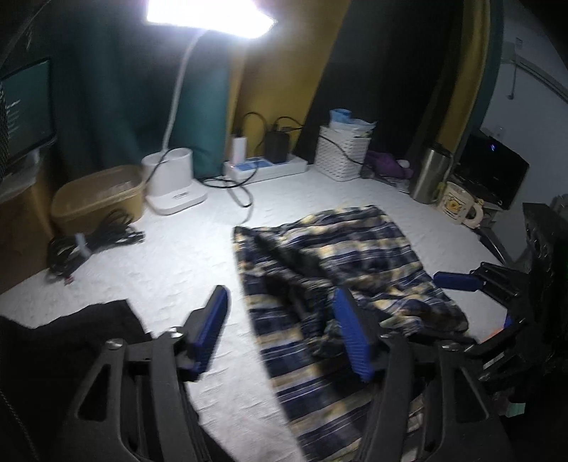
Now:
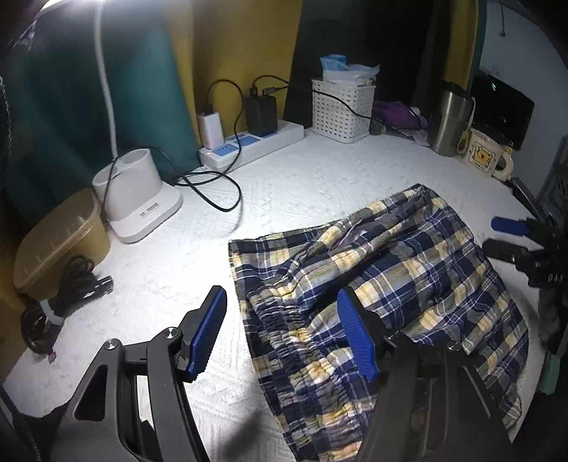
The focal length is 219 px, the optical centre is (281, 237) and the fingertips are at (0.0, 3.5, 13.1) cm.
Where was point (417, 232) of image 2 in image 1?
[368, 232]
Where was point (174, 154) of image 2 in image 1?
[207, 160]
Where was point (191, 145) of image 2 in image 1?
[219, 157]
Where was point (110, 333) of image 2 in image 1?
[135, 269]
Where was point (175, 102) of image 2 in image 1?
[218, 121]
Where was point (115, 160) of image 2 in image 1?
[166, 150]
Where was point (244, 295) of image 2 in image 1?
[243, 258]
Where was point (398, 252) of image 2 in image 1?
[350, 236]
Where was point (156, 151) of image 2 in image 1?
[196, 153]
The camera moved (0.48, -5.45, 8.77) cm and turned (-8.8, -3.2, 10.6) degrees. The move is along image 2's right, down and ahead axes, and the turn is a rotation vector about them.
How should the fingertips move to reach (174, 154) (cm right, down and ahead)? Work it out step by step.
Match in image 1: (207, 160)
Lens distortion: too large to triangulate
Depth by eye ≈ 26.4 cm
Right of the camera ≈ -14.9 cm
Down from the camera ≈ -11.7 cm
Offset = (right, down, depth) - fingertips = (-14.9, -11.7, 26.4) - (0.0, 3.5, 13.1) = (-14.9, -15.2, 13.3) cm
Between the fingers? no
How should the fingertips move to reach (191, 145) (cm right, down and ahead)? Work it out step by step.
Match in image 1: (219, 157)
Lens distortion: too large to triangulate
Depth by eye ≈ 27.9 cm
Right of the camera ≈ -13.1 cm
Down from the camera ≈ -13.3 cm
Offset = (right, down, depth) - fingertips = (-13.1, -13.3, 27.9) - (0.0, 3.5, 13.1) = (-13.1, -16.8, 14.8) cm
Between the fingers? no
